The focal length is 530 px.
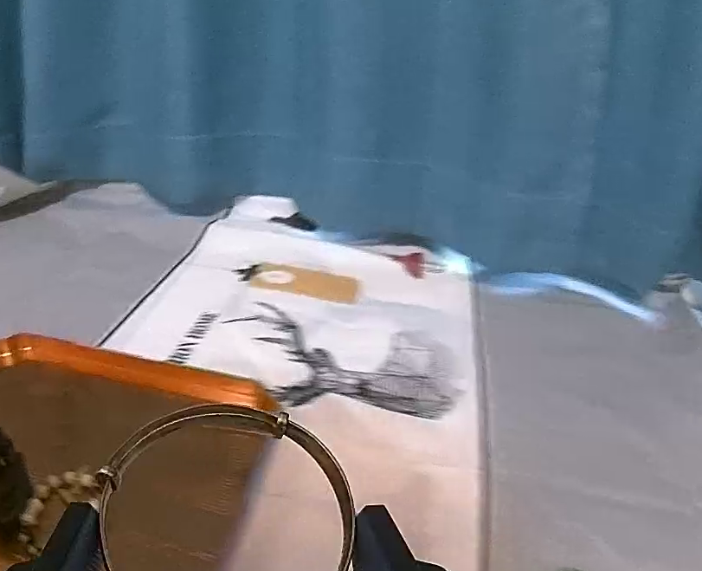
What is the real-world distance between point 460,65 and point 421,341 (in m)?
0.300

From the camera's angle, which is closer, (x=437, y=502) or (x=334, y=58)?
(x=437, y=502)

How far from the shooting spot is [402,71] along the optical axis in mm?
551

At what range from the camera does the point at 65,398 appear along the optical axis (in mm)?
351

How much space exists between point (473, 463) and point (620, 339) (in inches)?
12.05

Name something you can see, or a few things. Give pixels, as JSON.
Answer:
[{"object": "thin metal bangle", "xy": [310, 463]}, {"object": "beaded bracelet", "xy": [50, 494]}]

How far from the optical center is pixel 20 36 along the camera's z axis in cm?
60.8

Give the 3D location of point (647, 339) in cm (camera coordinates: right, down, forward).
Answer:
(35.9, 4.7, 56.7)

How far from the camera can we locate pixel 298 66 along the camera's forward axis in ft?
2.008

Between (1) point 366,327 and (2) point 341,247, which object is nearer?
(1) point 366,327

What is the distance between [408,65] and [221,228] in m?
0.309

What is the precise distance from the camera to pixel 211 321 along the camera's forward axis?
18.49 inches

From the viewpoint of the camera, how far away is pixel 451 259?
667mm

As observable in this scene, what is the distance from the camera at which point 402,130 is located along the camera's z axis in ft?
1.910

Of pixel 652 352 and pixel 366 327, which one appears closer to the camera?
pixel 366 327

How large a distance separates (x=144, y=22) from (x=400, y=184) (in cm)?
38.2

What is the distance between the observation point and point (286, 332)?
47.2cm

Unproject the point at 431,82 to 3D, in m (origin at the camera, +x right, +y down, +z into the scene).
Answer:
(0.098, -0.225, 0.562)
